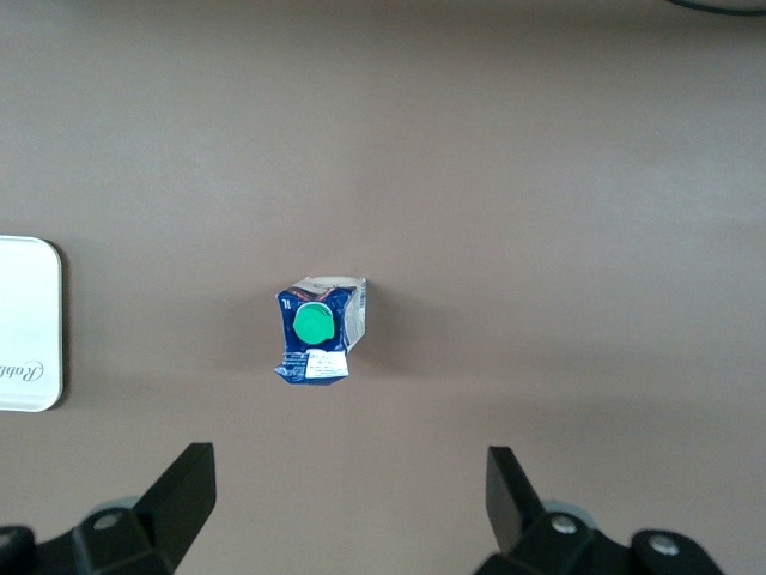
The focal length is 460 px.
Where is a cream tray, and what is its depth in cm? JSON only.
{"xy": [28, 324], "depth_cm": 56.9}
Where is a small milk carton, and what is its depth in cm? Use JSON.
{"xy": [315, 337], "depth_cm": 38.8}
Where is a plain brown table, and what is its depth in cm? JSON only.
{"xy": [539, 180], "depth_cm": 55.6}
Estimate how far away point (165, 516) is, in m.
0.117
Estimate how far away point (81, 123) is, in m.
0.555
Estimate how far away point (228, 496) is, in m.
0.601
